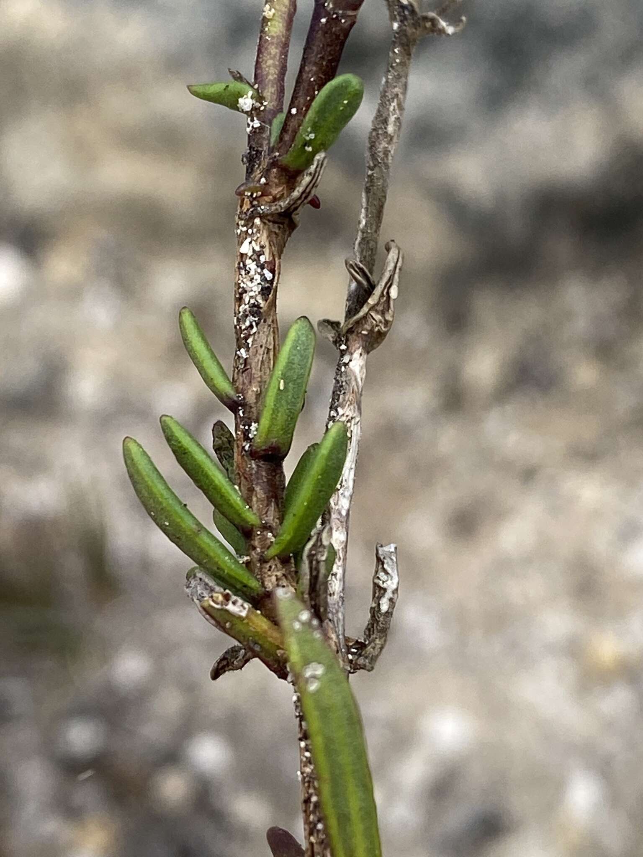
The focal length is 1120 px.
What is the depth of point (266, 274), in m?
0.086
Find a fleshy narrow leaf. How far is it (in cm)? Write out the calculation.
Position in the image: (184, 523)
Endpoints: (122, 442), (248, 595)
Size in the image = √((248 - 122)² + (595 - 442)²) = 198 px
Physical size ≈ 1.5 cm
Distance = focal length × physical size / size in the image = 1120 × 1.5 / 198 = 8.5 cm
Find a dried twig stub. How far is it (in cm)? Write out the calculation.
Position in the image: (377, 611)
Endpoints: (365, 669), (393, 544)
Size in the image = √((393 - 365)² + (669 - 544)²) = 128 px
Physical size ≈ 1.0 cm
Distance = focal length × physical size / size in the image = 1120 × 1.0 / 128 = 8.8 cm
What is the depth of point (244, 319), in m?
0.086
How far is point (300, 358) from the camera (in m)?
0.083
